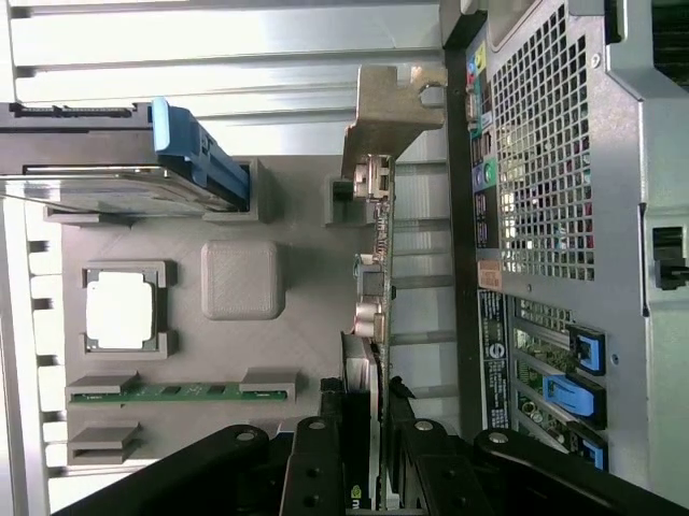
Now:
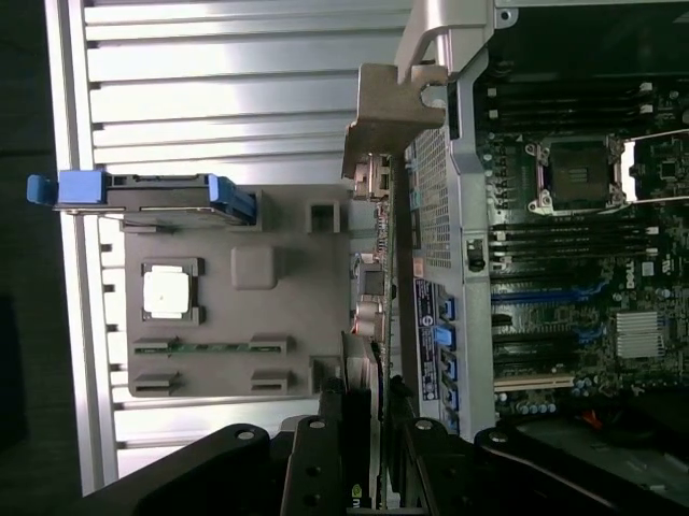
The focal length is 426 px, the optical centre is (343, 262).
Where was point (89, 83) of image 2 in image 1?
[11, 9]
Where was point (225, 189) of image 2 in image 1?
[186, 133]
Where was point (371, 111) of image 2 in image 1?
moved
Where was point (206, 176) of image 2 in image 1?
[149, 107]
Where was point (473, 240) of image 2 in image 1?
[665, 228]
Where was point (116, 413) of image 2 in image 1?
[51, 481]
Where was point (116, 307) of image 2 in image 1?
[53, 331]
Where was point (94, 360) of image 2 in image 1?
[19, 406]
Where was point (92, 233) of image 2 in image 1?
[16, 224]
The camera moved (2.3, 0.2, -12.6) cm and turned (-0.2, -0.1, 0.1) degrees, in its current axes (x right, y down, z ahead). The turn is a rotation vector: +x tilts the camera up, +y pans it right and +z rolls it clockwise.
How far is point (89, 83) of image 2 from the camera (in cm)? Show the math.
Match in image 1: (11, 9)
Lens distortion: small
Corrected for the turn = (11, 9) rotated by (0.2, 0.1, -0.1) degrees = (11, 8)
Shift in x = 11 - 89 = -78 px
Pixels from centre = 11 - 343 = -332 px
Depth = (focal length · move right - pixels from centre · move ahead) / shift = (426 · 2.3 - (-332) · (-12.6)) / (-78) = (979.8 - 4183.2) / (-78) = -3203.4 / (-78) = 41.1 cm
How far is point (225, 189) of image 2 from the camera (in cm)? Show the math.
Match in image 1: (186, 133)
Lens distortion: small
Corrected for the turn = (186, 133) rotated by (0.2, 0.1, -0.1) degrees = (186, 132)
Shift in y = 132 - 189 = -57 px
Pixels from centre = 132 - 262 = -130 px
Depth = (focal length · move down - pixels from centre · move ahead) / shift = (426 · 0.2 - (-130) · (-12.6)) / (-57) = (85.2 - 1638) / (-57) = -1552.8 / (-57) = 27.2 cm
